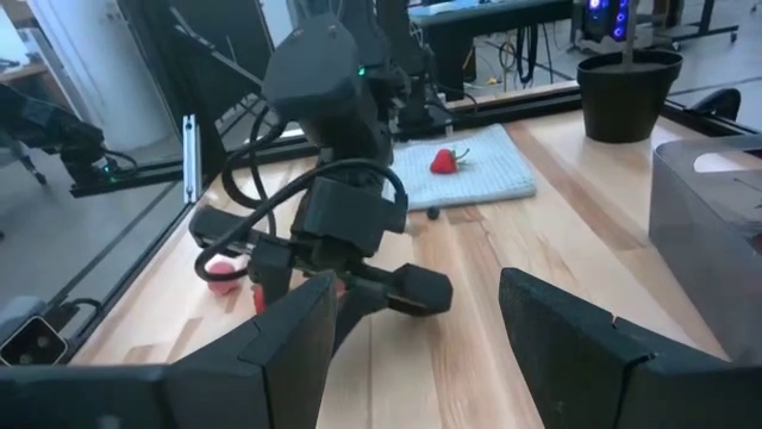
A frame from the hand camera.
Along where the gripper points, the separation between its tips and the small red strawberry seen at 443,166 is 40.4 cm.
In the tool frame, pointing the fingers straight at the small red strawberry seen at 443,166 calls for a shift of 7.0 cm to the right and 6.2 cm down.
